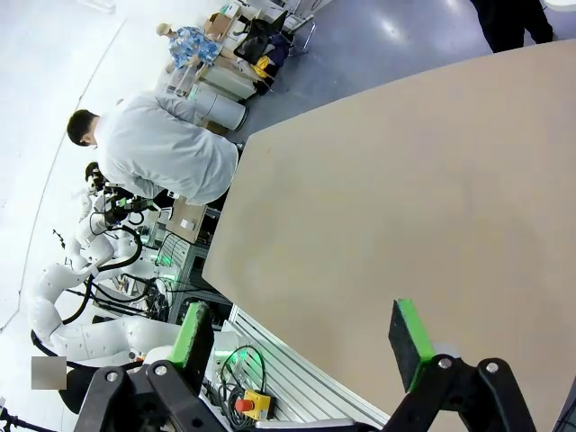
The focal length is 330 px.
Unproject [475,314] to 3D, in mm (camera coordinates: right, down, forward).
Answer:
(234, 116, 353)

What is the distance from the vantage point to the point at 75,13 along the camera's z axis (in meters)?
2.819

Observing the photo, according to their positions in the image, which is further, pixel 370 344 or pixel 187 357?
pixel 370 344

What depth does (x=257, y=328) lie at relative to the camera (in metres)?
1.035

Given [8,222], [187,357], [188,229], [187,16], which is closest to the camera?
[187,357]

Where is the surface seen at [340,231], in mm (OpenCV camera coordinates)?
(100, 19, 631)

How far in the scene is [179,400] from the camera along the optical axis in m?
0.081

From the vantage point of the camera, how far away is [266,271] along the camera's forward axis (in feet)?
2.694

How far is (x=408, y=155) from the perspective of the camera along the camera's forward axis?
54.2 centimetres

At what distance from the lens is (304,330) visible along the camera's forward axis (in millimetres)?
621

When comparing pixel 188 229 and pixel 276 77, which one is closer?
pixel 188 229

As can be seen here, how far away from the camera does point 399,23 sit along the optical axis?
214.2 centimetres

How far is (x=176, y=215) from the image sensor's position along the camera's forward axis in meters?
2.562

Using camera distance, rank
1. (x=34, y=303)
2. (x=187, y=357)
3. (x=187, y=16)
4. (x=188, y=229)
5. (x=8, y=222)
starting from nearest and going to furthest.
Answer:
(x=187, y=357) → (x=34, y=303) → (x=188, y=229) → (x=8, y=222) → (x=187, y=16)

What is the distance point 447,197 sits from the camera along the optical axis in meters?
0.446

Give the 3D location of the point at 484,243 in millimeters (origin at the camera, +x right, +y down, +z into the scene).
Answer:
(256, 28, 374)

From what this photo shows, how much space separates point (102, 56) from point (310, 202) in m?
3.850

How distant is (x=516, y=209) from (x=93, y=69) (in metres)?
4.225

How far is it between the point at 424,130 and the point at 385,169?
103mm

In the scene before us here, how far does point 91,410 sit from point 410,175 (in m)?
0.539

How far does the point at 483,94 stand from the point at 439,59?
5.354 feet

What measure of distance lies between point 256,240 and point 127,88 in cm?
349.0
